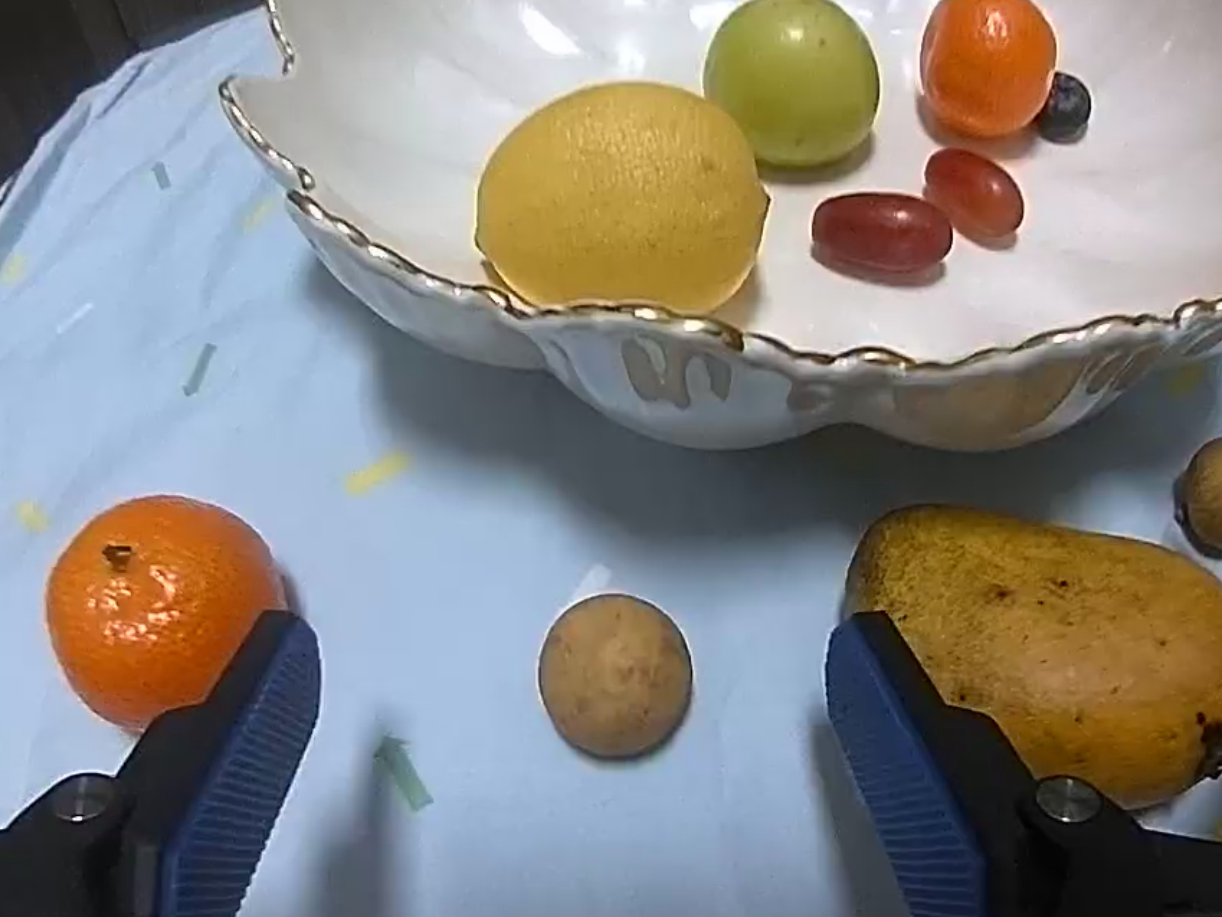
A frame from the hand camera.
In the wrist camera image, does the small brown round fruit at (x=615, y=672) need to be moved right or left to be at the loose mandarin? Left
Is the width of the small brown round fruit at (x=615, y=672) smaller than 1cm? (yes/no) No
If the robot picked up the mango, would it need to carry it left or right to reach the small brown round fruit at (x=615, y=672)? Left
